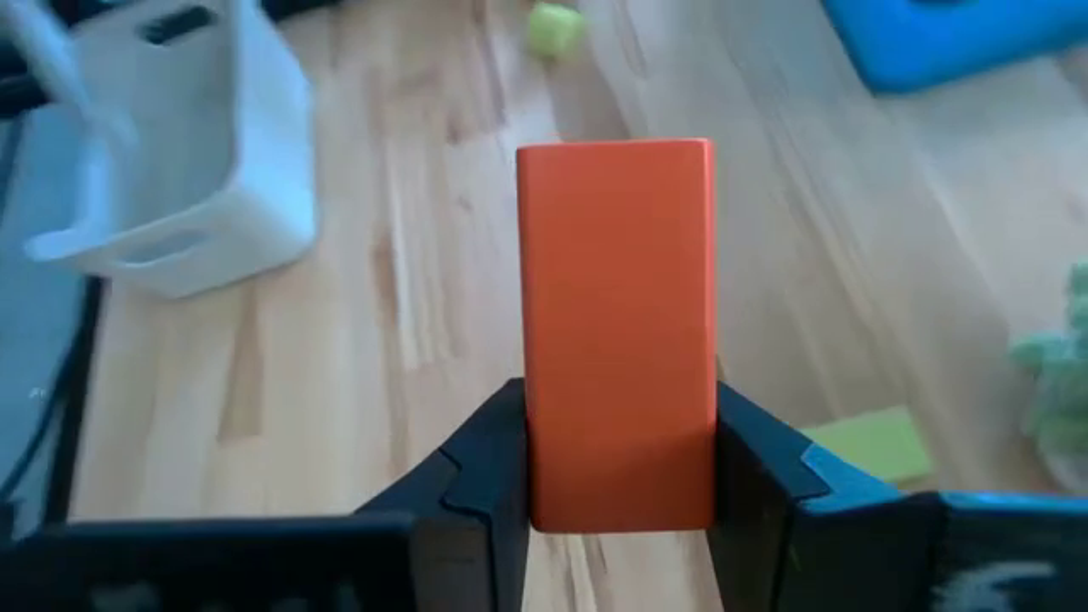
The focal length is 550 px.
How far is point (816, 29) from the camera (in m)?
0.351
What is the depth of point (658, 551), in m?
0.262
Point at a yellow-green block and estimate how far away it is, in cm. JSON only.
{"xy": [874, 441], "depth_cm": 24.7}
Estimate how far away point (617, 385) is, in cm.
8.5
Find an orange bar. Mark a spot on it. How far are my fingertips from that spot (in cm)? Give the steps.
Where the fingertips would meet: pixel (609, 400), depth ≈ 10.9 cm
Orange bar: pixel (614, 196), depth ≈ 8.3 cm
Ahead = object depth - fingertip depth = 8.3 - 10.9 = -2.6 cm
Right of the fingertips ≈ -0.2 cm
Down from the fingertips ≈ -3.5 cm
Straight-line distance = √(ahead² + right² + down²) = √((-2.6)² + (-0.2)² + (-3.5)²) = 4.4 cm
